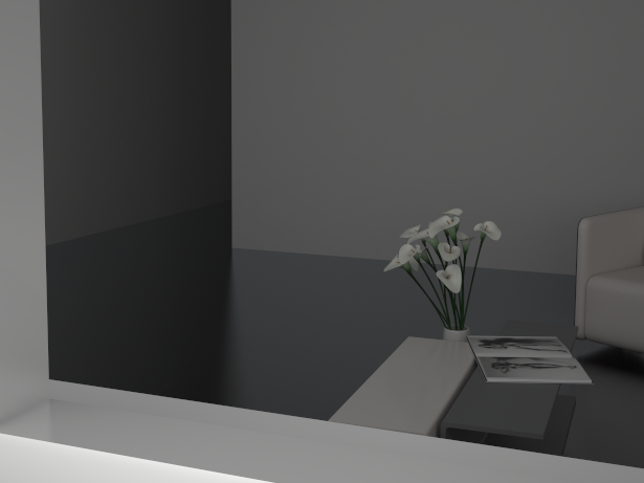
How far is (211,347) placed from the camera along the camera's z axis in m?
4.63

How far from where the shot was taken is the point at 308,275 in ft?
20.8

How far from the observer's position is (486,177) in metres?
6.50

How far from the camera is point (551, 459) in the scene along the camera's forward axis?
1.10m

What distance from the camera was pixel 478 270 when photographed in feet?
21.3

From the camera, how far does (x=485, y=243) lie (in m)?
6.58

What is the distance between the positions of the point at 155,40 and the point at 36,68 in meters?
7.86

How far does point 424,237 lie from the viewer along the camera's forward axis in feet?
12.0

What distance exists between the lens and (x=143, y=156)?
8.61 metres

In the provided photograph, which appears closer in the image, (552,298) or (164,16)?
(552,298)

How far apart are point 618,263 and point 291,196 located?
2984 millimetres

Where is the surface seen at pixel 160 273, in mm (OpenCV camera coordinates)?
(-1104, 218, 6350)

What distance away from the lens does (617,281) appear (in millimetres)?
4410

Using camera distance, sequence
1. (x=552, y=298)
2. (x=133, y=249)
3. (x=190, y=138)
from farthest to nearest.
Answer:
1. (x=190, y=138)
2. (x=133, y=249)
3. (x=552, y=298)

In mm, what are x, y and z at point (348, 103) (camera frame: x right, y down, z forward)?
(194, -1028, 6795)

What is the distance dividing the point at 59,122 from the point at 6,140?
6697mm

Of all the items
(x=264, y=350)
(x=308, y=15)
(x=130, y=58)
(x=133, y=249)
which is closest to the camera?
(x=264, y=350)

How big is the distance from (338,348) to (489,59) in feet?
8.95

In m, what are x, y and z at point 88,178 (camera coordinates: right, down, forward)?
(-1.99, -0.54, 7.84)

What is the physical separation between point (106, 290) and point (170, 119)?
348 cm

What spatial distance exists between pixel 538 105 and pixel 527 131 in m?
0.20

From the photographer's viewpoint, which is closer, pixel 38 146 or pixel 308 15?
pixel 38 146

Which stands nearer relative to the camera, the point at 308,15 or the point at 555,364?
the point at 555,364
